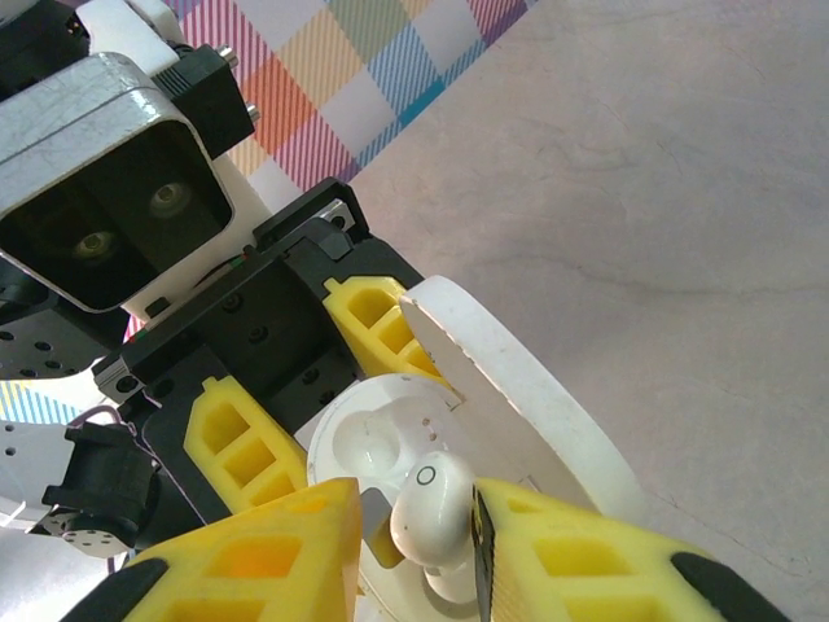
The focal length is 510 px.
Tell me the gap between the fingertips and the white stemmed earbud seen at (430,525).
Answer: 6 millimeters
